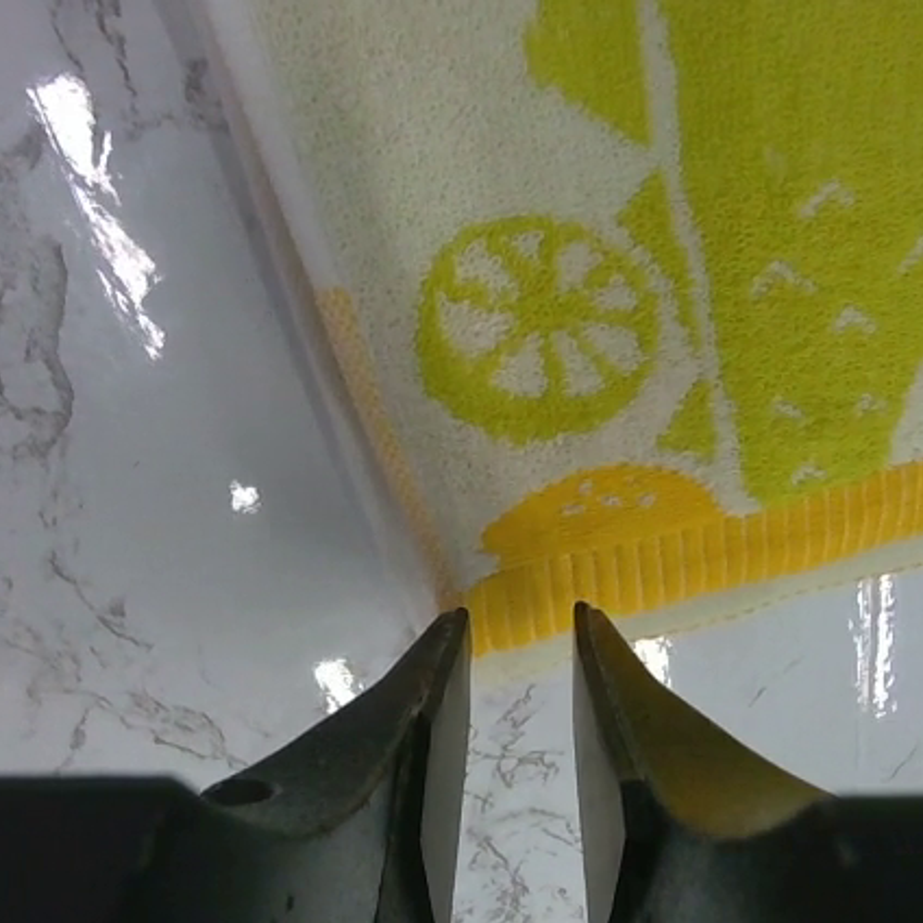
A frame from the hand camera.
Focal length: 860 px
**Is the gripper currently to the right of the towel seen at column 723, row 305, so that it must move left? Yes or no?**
No.

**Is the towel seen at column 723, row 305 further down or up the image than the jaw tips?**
The towel seen at column 723, row 305 is further up in the image.

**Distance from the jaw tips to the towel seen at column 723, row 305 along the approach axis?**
3.4 centimeters from the fingertips.

